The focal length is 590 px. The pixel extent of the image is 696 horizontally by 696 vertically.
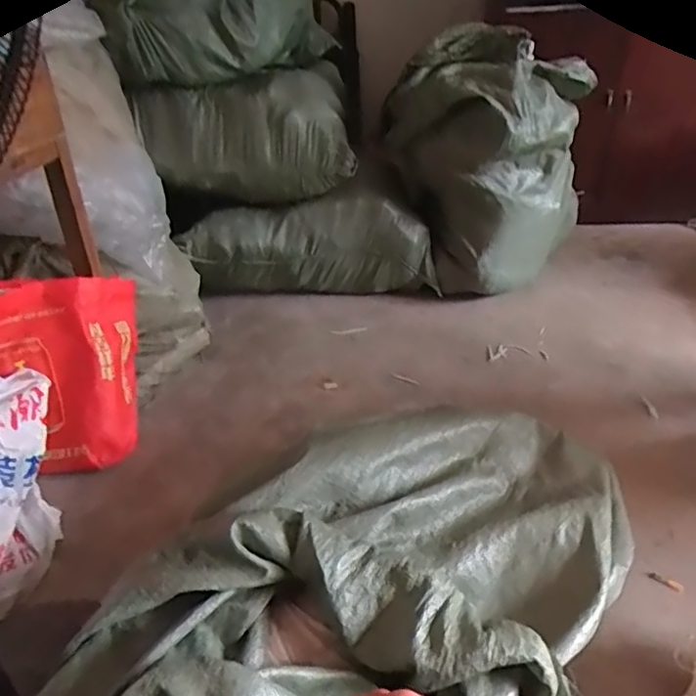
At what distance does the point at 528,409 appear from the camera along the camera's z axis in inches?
54.21

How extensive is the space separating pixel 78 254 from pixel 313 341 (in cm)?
68.9

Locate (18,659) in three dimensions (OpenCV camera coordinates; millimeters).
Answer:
(-487, 460, 869)

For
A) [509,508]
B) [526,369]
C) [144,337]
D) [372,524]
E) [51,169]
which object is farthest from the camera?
[526,369]

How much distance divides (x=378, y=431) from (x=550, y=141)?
106.5cm

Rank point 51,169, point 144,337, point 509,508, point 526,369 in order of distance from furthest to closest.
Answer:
point 526,369
point 144,337
point 51,169
point 509,508

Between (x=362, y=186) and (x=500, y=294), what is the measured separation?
550mm

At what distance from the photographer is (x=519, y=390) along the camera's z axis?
143.5 cm

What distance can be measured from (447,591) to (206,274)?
1.211 meters

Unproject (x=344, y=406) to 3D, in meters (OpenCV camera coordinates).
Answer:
(-0.008, 0.138, 1.392)

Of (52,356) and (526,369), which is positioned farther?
(526,369)

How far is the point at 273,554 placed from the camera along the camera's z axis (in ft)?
2.542

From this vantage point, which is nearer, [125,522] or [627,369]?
[125,522]

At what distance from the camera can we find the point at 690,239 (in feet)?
6.851

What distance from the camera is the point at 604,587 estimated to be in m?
0.812

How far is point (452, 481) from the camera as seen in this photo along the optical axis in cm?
94.1

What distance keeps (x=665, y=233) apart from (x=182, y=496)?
1906mm

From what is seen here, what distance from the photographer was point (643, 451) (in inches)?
48.17

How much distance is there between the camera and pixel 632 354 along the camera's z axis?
1548 mm

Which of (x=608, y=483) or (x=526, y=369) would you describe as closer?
(x=608, y=483)

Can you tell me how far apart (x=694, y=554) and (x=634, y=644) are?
0.699 feet

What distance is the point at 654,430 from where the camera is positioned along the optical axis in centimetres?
128.7

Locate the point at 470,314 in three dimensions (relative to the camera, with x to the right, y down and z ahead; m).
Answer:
(0.367, -0.101, 1.757)
